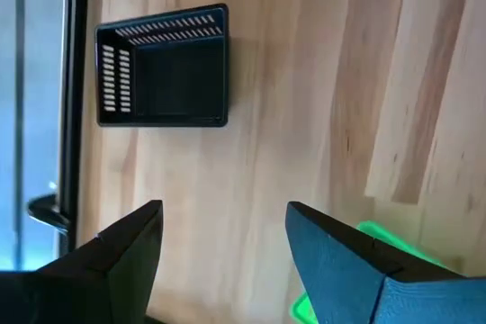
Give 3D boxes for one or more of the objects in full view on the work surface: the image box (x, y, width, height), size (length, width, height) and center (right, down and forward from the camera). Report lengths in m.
- black plastic basket: [95, 4, 134, 123]; [0.156, 0.112, 0.051]; [-0.085, -0.098, 0.321] m

